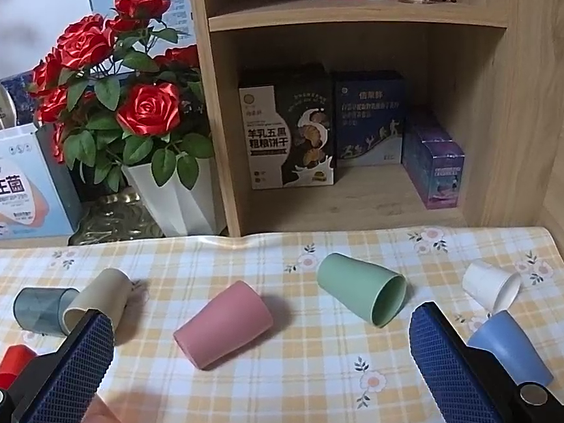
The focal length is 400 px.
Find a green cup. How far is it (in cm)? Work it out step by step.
Location: (362, 288)
Edge pixels: (348, 308), (375, 264)
Size in the image = √((375 - 348)² + (308 - 264)²) = 52 px
Actual size ≈ 6.6 cm
Distance = focal length · actual size / size in the image = 400 · 6.6 / 52 = 50.8 cm
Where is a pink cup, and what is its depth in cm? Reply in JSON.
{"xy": [223, 324], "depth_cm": 45.2}
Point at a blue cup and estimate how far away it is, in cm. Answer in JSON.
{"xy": [512, 350], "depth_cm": 35.2}
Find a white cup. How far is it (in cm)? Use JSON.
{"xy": [491, 283], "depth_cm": 45.2}
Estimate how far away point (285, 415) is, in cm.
39.8
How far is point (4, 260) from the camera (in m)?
0.686
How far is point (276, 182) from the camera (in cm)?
83.9
